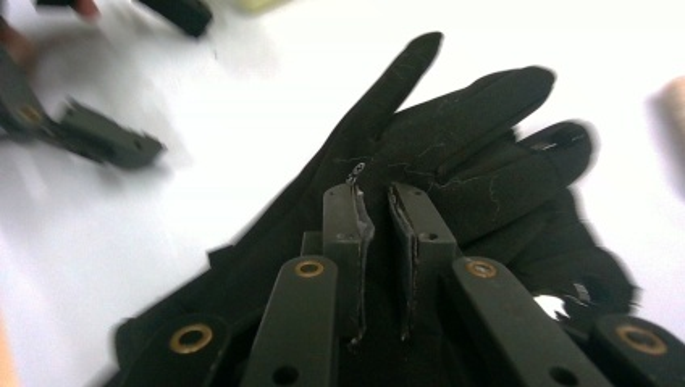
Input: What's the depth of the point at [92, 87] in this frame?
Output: 19.4 cm
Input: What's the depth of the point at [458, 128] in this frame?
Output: 14.5 cm
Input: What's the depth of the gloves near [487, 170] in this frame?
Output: 13.9 cm
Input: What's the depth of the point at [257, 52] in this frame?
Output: 20.8 cm
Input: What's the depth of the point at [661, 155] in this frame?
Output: 17.5 cm
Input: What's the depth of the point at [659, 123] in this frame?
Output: 18.5 cm
